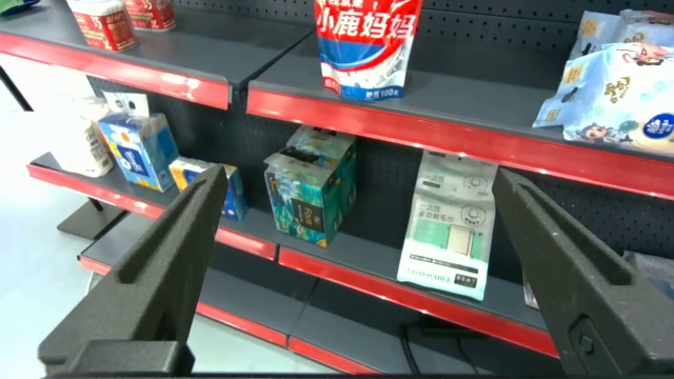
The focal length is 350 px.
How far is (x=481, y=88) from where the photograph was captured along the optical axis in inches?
19.90

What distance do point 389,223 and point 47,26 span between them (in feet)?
2.612

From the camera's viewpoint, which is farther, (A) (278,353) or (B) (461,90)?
(A) (278,353)

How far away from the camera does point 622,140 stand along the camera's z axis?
1.260 feet

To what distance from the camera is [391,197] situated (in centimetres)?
86.7

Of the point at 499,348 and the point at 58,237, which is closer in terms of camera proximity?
the point at 499,348

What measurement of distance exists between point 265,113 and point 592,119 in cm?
41.2

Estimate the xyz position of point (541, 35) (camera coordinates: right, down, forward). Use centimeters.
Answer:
(35.4, -27.6, 58.3)

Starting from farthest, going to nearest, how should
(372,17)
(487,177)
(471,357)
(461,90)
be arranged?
1. (471,357)
2. (487,177)
3. (461,90)
4. (372,17)

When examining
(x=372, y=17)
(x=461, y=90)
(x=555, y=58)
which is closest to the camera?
(x=372, y=17)

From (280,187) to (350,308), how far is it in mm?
506

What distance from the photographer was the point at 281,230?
2.562 ft

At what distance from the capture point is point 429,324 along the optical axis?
0.982 m

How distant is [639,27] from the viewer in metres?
0.418

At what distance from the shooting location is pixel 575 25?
55.7cm

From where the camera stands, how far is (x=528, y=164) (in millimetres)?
425

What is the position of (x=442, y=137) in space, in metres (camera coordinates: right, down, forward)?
(0.141, -0.077, 0.449)

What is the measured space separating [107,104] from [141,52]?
34.1 centimetres

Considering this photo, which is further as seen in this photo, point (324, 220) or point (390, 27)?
point (324, 220)

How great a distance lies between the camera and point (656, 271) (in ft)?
2.259

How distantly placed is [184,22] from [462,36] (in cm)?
54.5

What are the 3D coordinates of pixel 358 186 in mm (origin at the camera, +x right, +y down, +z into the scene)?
(62, -25, 894)

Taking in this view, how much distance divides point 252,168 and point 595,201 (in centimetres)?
80.5
